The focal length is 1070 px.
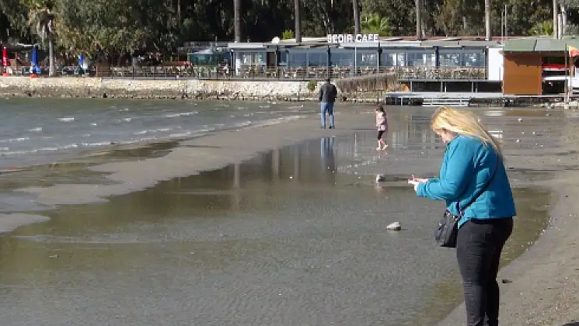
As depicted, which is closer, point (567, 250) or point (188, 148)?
point (567, 250)

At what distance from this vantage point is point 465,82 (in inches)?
2194

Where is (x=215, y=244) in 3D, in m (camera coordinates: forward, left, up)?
(11.97, 0.83, -0.92)

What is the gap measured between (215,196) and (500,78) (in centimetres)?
4064

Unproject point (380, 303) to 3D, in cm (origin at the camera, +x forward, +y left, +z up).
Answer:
(883, -75, -116)

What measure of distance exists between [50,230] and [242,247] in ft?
9.35

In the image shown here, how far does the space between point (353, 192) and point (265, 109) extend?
37892 mm

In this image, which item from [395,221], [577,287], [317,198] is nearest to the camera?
[577,287]

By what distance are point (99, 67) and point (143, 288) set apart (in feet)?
231

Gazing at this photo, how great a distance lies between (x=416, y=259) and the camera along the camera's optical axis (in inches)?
420

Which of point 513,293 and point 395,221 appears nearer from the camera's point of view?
point 513,293

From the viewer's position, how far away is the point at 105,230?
1320 cm

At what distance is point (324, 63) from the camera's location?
66888 mm

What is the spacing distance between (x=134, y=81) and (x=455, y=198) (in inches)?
2688

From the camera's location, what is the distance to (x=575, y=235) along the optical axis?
1167 cm

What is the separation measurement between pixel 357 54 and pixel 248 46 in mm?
8548

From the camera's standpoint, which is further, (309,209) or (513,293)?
(309,209)

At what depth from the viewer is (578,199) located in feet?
48.9

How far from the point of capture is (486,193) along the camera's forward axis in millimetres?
6661

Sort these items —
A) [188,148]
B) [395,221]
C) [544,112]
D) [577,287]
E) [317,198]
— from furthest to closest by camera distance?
[544,112]
[188,148]
[317,198]
[395,221]
[577,287]

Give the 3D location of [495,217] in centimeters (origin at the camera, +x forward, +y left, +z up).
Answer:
(669, -129, -34)

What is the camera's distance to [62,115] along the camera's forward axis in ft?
174

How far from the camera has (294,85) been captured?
6404cm
